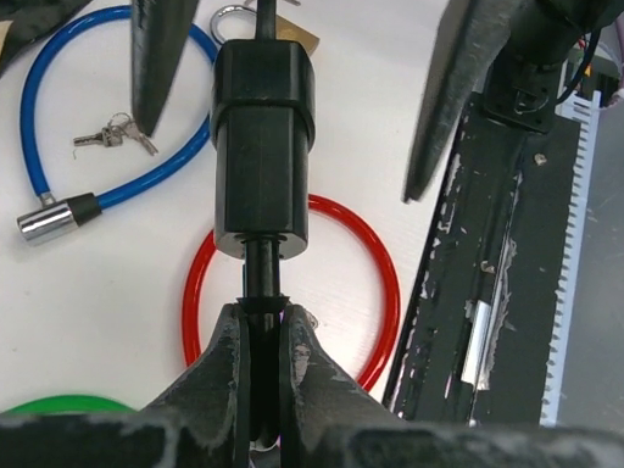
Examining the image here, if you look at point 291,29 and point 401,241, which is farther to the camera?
point 291,29

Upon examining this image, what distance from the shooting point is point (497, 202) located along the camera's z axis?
0.48 m

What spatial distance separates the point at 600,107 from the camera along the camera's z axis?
55.0cm

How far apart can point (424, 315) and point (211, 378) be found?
36.1 centimetres

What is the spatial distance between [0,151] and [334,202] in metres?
0.28

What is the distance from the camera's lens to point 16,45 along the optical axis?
1.465ft

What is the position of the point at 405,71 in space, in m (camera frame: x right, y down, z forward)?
(0.090, -0.160, 0.528)

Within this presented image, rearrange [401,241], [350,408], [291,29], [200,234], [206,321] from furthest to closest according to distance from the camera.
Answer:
[291,29] > [401,241] > [200,234] > [206,321] > [350,408]

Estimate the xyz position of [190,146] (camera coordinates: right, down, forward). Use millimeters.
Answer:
(-104, -74, 445)

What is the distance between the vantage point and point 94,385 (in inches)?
14.40

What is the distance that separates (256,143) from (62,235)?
339mm

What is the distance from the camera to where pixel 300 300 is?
0.42 metres

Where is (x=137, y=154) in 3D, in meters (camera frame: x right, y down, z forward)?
(-0.150, -0.068, 0.444)

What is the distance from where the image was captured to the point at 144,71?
15.0 cm

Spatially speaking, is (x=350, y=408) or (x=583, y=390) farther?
(x=583, y=390)

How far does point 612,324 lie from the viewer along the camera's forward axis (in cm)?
45.5

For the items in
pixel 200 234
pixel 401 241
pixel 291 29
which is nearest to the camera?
pixel 200 234

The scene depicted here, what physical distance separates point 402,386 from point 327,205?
0.516 feet

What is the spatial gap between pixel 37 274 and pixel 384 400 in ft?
0.93

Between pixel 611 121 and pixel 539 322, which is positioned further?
pixel 611 121

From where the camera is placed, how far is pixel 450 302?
439 mm

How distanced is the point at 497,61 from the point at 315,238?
269 millimetres

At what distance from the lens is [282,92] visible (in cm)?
12.3
